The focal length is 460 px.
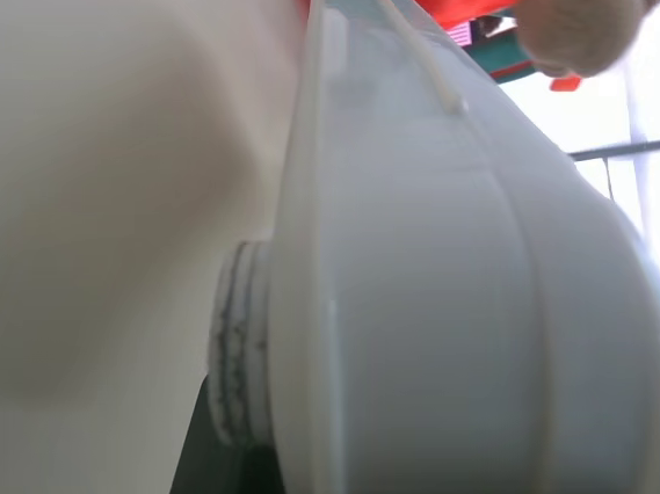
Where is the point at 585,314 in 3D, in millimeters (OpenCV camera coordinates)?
(31, 8, 55)

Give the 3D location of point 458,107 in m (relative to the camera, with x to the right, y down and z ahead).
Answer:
(0.021, -0.022, 0.073)

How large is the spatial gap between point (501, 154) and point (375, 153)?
0.058ft

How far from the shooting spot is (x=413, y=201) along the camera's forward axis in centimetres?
5.9

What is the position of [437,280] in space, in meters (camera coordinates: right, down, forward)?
(0.013, 0.004, 0.054)

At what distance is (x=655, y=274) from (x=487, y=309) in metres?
0.025

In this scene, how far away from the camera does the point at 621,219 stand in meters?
0.062

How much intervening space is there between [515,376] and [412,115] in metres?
0.043

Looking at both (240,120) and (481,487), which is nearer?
(481,487)

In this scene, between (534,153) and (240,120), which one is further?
(240,120)

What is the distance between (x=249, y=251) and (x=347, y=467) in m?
0.031

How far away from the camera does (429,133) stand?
2.75 inches

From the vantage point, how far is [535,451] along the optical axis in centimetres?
5.3

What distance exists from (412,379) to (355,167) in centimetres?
2.9

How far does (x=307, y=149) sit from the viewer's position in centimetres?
6.9

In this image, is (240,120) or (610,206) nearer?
(610,206)

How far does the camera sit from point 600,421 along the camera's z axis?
53 mm

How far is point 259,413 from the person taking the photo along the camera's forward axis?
5.6cm

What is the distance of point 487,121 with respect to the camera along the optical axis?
71mm

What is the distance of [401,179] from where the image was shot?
0.062m
